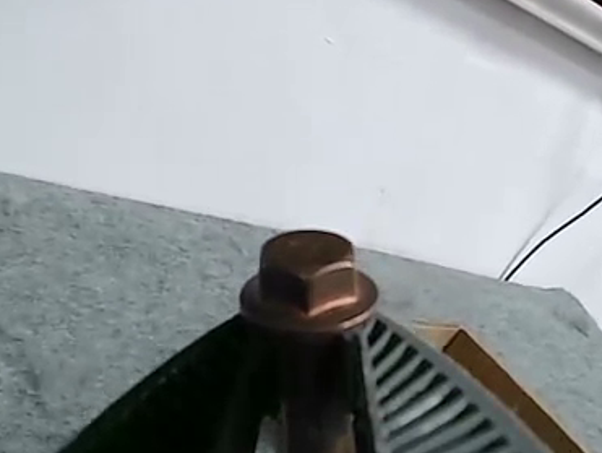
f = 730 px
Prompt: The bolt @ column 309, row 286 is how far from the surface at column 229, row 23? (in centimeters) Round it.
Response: That's roughly 42 centimeters.

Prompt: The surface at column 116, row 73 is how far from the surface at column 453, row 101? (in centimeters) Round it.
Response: That's roughly 30 centimeters.

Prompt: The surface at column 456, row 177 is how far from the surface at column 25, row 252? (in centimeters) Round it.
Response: That's roughly 43 centimeters.

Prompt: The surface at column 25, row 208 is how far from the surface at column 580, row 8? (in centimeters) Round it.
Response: That's roughly 47 centimeters.

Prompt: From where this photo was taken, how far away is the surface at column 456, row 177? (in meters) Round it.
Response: It's 0.68 meters away.

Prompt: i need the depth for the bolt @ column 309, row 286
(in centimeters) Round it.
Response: It's 11 centimeters away.

